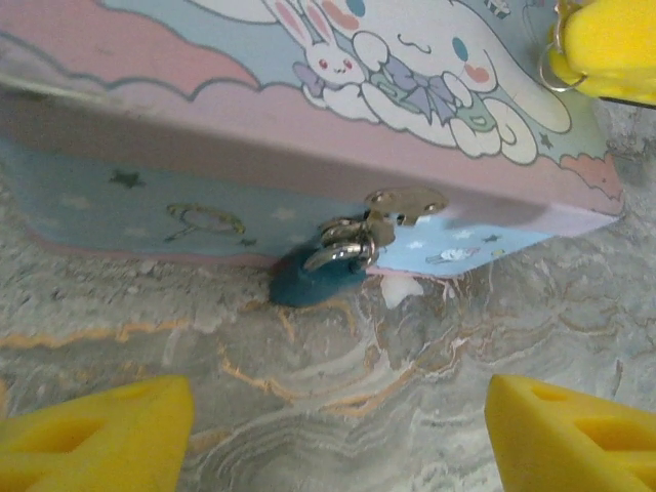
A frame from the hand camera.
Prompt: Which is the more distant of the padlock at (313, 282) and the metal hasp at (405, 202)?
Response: padlock

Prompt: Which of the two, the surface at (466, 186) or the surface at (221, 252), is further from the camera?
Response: surface at (221, 252)

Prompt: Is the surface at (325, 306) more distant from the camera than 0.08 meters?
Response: Yes

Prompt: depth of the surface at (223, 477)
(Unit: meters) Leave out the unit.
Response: 0.114

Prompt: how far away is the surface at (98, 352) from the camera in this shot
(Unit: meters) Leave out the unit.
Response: 0.111

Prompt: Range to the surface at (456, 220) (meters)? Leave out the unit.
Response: 0.113

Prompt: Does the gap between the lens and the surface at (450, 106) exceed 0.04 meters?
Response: Yes

